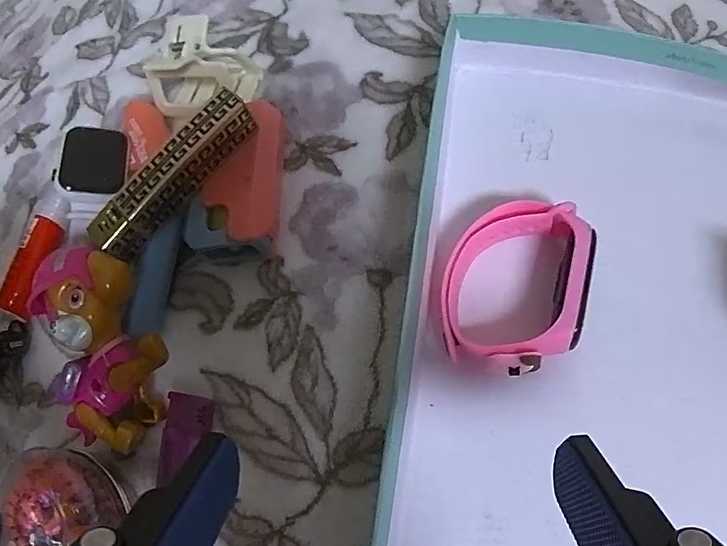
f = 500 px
<question>Is the watch near (508, 220)'s width bigger than 6.8 centimetres?</question>
<answer>No</answer>
<question>How far back from the lens is the tray near (716, 172)? (Unit: cm)</question>
<answer>18.4 centimetres</answer>
<question>Find the distance between the watch near (508, 220) and the camera. (Unit: cm)</question>
<answer>17.2 centimetres</answer>
